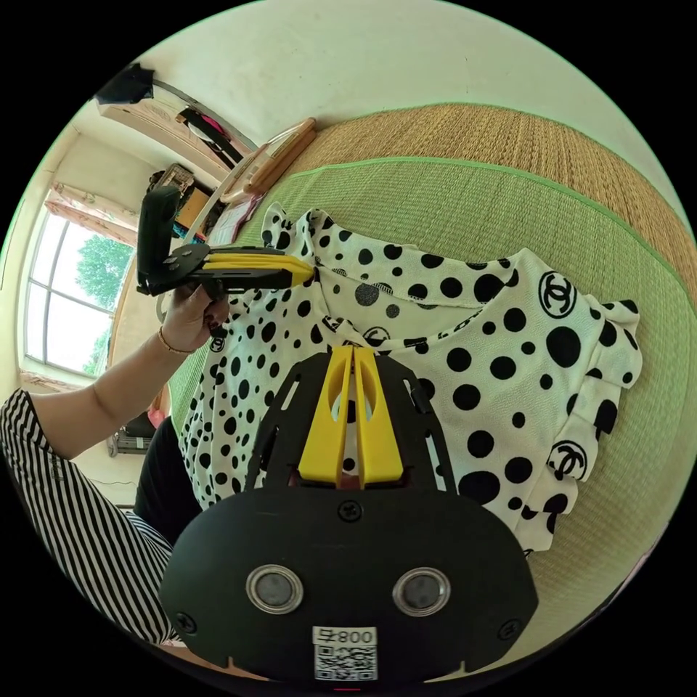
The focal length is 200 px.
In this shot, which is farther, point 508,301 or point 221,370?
point 221,370

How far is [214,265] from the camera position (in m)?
0.154

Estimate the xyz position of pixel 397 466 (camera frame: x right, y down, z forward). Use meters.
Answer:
(0.016, 0.037, 0.061)

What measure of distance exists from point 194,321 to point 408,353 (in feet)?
0.697

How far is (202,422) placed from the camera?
0.941ft

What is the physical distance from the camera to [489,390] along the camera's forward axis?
112mm

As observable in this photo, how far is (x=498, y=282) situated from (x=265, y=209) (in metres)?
0.473

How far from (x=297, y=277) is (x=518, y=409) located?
20.3cm

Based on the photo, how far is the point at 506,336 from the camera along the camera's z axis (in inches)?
4.43

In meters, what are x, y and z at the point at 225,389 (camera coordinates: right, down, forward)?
(-0.191, 0.054, 0.276)

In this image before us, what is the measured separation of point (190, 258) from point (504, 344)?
282 millimetres

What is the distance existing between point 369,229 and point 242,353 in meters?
0.234

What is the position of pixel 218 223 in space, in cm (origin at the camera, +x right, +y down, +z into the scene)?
(-45.4, -45.2, 53.2)

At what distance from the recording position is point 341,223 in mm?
224

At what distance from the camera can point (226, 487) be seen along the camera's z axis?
0.699ft

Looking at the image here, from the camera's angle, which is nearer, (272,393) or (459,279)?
(459,279)

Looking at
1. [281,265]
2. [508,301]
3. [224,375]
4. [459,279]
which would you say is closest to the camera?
[508,301]

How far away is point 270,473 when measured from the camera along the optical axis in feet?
0.186

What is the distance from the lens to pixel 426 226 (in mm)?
166

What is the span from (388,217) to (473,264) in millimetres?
113

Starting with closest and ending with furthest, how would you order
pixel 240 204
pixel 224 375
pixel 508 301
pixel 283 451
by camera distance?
pixel 283 451 < pixel 508 301 < pixel 224 375 < pixel 240 204

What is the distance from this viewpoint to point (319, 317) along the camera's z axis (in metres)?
0.200
